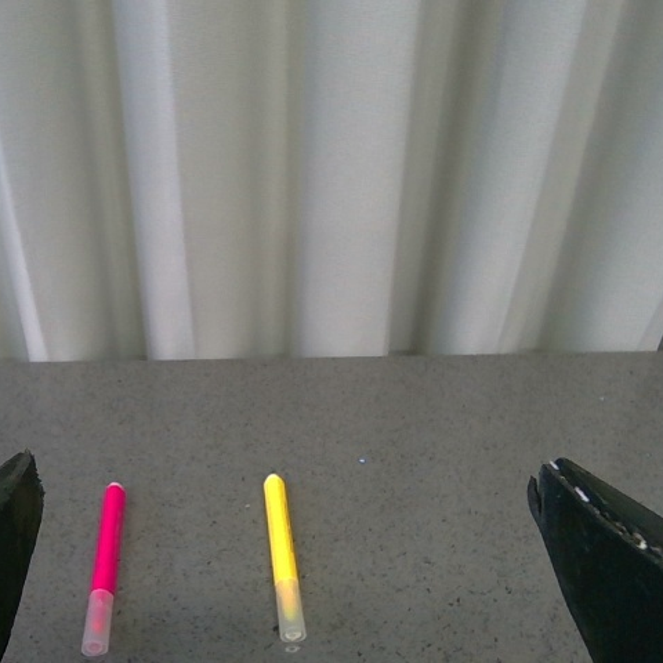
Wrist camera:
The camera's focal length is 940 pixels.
Which direction and how far sideways to align the fingertips with the pink pen seen at (100,629)? Use a full sentence. Answer: The lateral offset of the pink pen seen at (100,629) from the gripper fingertips is 7.1 centimetres left.
How much farther forward along the gripper's pointing direction is the pink pen seen at (100,629) than the fingertips? Use a full sentence. Answer: Along the gripper's pointing direction, the pink pen seen at (100,629) lies ahead of the fingertips by 23.8 centimetres.
